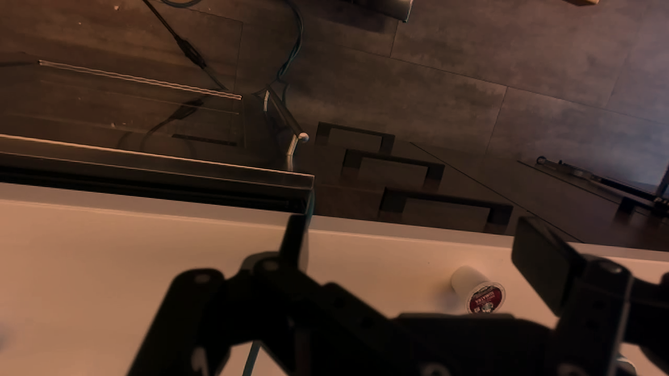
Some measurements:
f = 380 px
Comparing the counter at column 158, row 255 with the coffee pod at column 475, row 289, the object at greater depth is the coffee pod.
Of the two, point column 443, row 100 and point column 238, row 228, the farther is point column 443, row 100.
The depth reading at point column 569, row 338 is 78 mm.
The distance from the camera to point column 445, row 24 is 1064 mm.
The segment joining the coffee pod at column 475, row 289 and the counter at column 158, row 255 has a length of 343 mm.
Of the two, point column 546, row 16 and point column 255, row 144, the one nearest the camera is point column 255, row 144.
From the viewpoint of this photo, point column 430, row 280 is 460 mm away.
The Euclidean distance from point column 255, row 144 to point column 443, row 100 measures 759 mm.
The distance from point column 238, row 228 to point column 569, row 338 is 340 mm.
